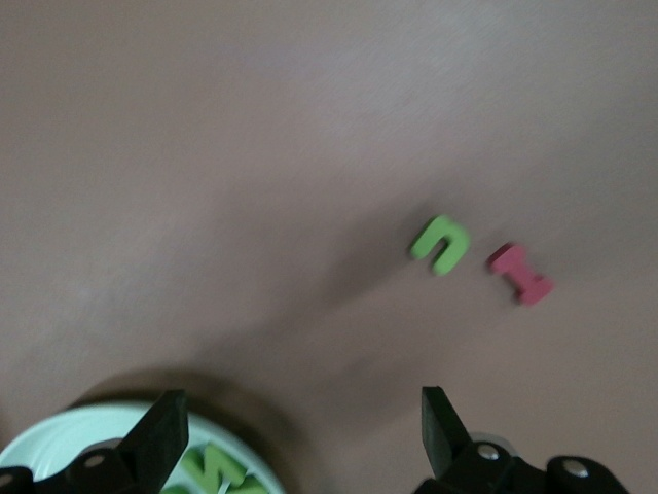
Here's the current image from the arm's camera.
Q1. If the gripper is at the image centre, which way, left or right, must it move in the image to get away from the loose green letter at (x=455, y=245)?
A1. Left.

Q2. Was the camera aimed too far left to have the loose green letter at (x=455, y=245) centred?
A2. Yes.

